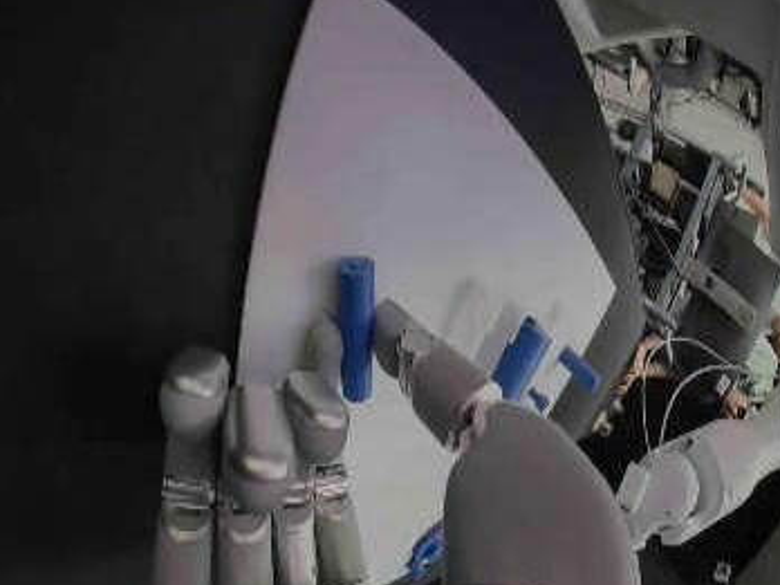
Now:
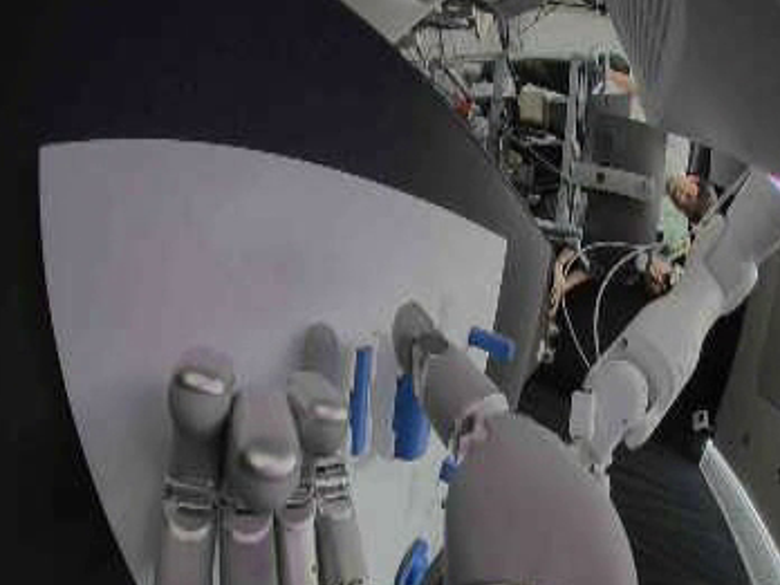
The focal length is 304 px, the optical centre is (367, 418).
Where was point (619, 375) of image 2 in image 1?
[677, 468]
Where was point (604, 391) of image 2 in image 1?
[658, 475]
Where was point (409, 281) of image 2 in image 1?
[530, 267]
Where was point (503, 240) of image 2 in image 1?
[612, 285]
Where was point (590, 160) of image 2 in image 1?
[704, 260]
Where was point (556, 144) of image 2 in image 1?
[676, 231]
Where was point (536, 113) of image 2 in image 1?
[666, 190]
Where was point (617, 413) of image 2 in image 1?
[664, 502]
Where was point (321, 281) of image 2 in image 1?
[476, 214]
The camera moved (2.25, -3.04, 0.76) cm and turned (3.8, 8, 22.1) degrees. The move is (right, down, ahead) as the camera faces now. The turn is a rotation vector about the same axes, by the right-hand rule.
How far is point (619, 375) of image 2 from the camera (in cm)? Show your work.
Match in image 1: (677, 468)
Lens distortion: too large to triangulate
Depth by eye ≈ 33.5 cm
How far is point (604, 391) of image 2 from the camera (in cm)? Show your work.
Match in image 1: (658, 475)
Lens distortion: too large to triangulate
Depth by eye ≈ 35.7 cm
